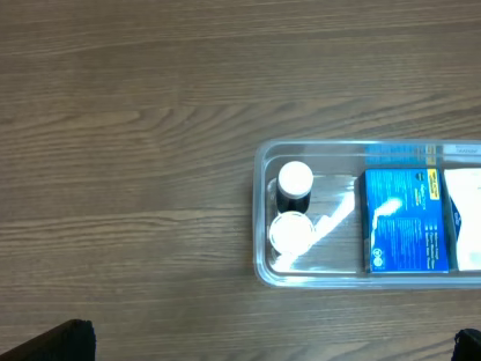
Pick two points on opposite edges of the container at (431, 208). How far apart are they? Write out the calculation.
Real size ≈ 13.4 cm
Endpoints: (431, 140), (431, 287)
Apparent size = 287 − 140 = 147 px
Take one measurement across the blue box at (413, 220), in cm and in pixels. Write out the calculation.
Real size ≈ 8.4 cm
Endpoints: (363, 224), (443, 218)
Apparent size = √((443 − 363)² + (224 − 218)²) = 80 px
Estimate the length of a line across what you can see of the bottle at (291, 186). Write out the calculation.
Real size ≈ 2.8 cm
Endpoints: (276, 186), (310, 187)
Apparent size = √((310 − 276)² + (187 − 186)²) = 34 px
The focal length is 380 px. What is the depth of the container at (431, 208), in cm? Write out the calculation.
Distance = focal length × real size ÷ apparent size = 380 × 13.4 ÷ 147 = 34.6 cm
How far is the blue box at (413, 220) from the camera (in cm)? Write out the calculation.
Distance = focal length × real size ÷ apparent size = 380 × 8.4 ÷ 80 = 39.9 cm
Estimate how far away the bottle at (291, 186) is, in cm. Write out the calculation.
Distance = focal length × real size ÷ apparent size = 380 × 2.8 ÷ 34 = 31.3 cm
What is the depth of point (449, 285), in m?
0.326
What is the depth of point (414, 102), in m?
0.459
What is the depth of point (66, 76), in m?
0.447
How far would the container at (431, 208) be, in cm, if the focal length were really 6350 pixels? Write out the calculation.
Distance = focal length × real size ÷ apparent size = 6350 × 13.4 ÷ 147 = 578.8 cm
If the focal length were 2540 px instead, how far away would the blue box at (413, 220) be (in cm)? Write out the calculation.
Distance = focal length × real size ÷ apparent size = 2540 × 8.4 ÷ 80 = 266.7 cm
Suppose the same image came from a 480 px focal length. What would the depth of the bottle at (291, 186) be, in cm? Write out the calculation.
Distance = focal length × real size ÷ apparent size = 480 × 2.8 ÷ 34 = 39.5 cm
